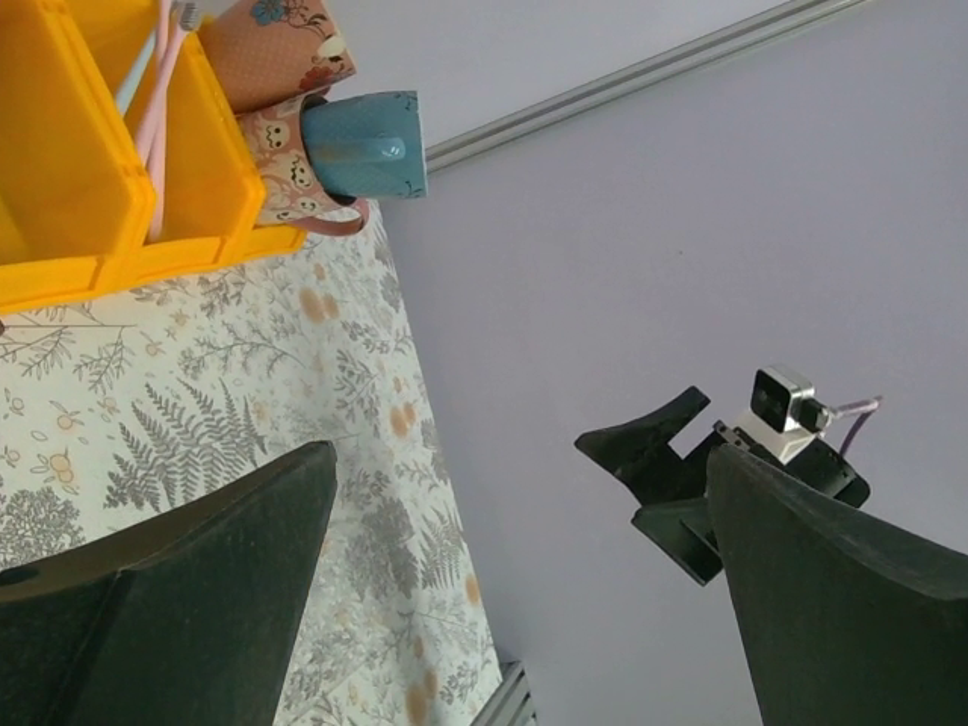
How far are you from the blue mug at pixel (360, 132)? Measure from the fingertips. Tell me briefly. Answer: About 0.400 metres.
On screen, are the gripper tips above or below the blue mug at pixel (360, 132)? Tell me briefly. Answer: In the 2D image, the gripper tips are below the blue mug at pixel (360, 132).
